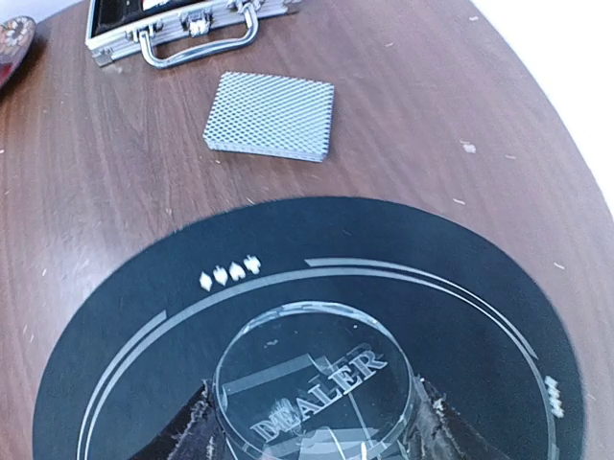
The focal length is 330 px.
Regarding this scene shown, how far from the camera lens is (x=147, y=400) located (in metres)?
0.17

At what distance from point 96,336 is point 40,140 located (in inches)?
7.18

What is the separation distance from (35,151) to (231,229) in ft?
0.66

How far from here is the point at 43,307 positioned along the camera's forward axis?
0.588ft

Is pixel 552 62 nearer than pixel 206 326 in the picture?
No

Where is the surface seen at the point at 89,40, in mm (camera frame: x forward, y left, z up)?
(208, 196, 166)

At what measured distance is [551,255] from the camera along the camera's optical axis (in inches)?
9.34

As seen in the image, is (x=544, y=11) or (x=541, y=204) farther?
(x=544, y=11)

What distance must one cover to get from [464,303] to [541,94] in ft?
0.91

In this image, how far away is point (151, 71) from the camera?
24.1 centimetres

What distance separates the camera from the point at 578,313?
8.89 inches

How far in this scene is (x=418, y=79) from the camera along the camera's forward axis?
269 mm

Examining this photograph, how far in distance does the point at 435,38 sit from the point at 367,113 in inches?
5.73

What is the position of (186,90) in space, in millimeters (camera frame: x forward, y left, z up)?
(239, 103, 113)

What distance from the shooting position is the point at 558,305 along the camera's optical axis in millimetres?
225

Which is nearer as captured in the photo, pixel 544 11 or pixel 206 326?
pixel 206 326

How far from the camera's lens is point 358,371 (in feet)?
0.65

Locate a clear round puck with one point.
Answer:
[317, 379]
